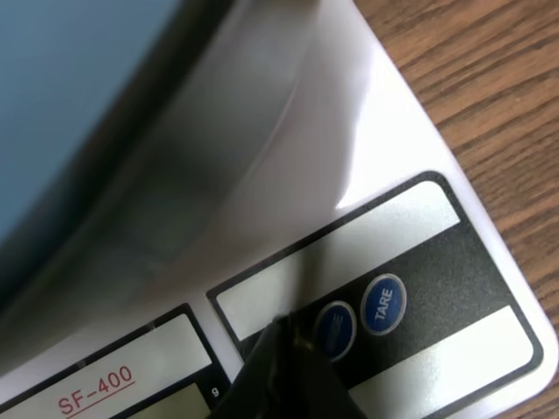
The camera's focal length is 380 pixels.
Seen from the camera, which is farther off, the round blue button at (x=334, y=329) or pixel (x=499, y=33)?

Pixel (x=499, y=33).

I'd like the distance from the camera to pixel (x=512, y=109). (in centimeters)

Around 11.4 centimeters.

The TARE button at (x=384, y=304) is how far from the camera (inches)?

Around 3.7 inches.

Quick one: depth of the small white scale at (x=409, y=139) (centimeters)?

Around 9.7 centimeters.

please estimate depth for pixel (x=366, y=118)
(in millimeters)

Around 100 millimeters.

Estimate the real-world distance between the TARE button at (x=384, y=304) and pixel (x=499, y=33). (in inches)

Around 3.7 inches.

